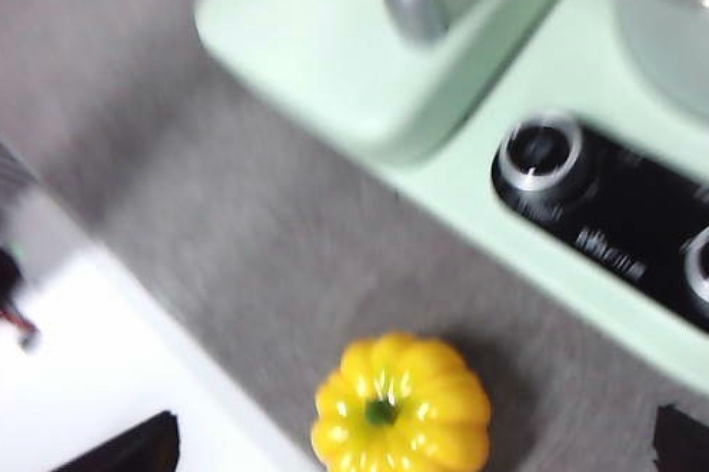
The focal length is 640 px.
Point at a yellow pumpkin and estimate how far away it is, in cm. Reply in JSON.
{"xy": [399, 431], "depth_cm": 27.7}
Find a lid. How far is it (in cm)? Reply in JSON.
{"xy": [295, 16], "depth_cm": 31.1}
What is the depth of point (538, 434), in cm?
30.2
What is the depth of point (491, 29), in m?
0.278
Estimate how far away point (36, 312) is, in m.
0.458
